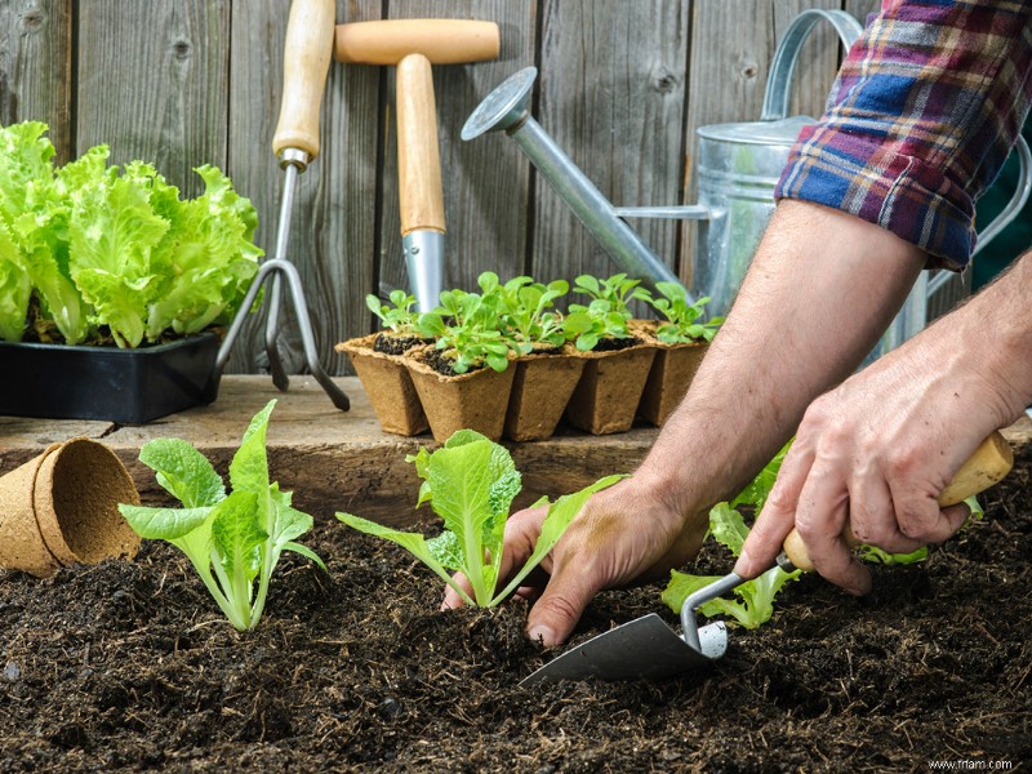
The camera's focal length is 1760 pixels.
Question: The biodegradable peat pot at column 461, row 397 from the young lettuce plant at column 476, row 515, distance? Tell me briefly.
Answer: approx 189 mm

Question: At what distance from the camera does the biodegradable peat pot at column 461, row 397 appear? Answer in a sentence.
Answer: The camera is 1116 mm from the biodegradable peat pot at column 461, row 397.

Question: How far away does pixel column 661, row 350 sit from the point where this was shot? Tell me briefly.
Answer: Around 1196 mm.

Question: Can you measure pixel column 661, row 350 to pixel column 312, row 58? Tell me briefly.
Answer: Straight line: 338 mm.

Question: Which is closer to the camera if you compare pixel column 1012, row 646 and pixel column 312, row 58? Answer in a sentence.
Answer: Pixel column 1012, row 646 is in front.

